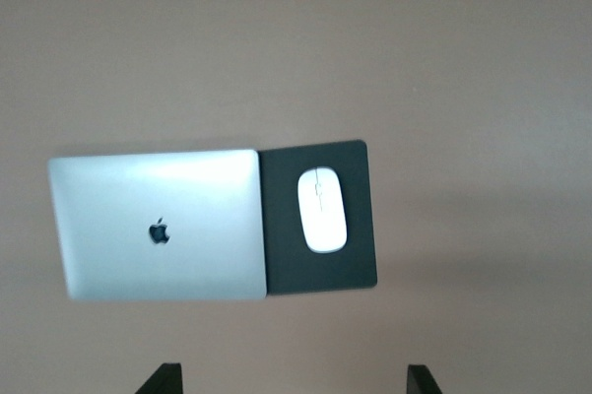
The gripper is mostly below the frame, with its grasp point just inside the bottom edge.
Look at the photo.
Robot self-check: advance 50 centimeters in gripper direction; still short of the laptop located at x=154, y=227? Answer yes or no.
no
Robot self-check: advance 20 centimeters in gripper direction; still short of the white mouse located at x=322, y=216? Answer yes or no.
yes
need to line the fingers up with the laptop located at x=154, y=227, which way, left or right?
Should be left.
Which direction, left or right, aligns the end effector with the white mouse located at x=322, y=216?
I'm going with right.
